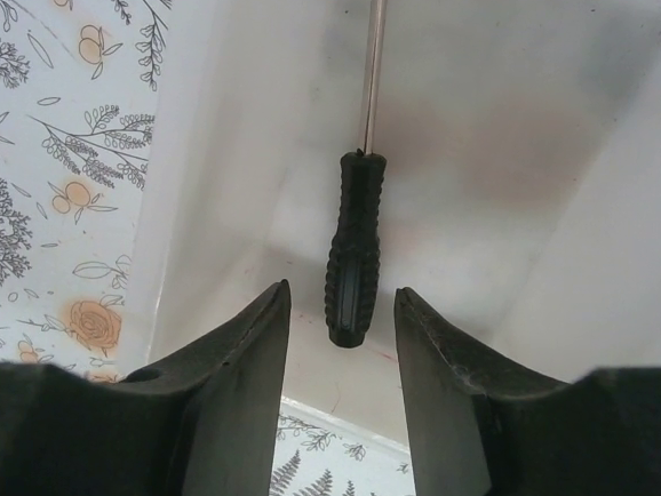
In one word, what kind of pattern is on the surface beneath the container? Floral
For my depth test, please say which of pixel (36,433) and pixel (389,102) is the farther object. pixel (389,102)
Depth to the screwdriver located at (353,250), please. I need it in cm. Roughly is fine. 16 centimeters
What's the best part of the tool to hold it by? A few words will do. By its ridged black handle.
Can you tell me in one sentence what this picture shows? A black gripper is held open above a black-handled tool with a thin metal shaft, which lies in a whitish container on a surface with a botanical print.
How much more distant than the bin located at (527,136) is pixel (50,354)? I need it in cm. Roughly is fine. 9 centimeters
